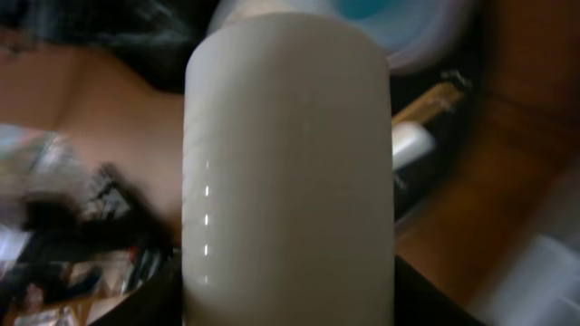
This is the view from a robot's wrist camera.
pixel [354, 309] camera distance (cm)	6.7
pixel [354, 309] ↔ pixel [213, 170] distance (cm)	4.7
pixel [243, 160] camera distance (cm)	6.9
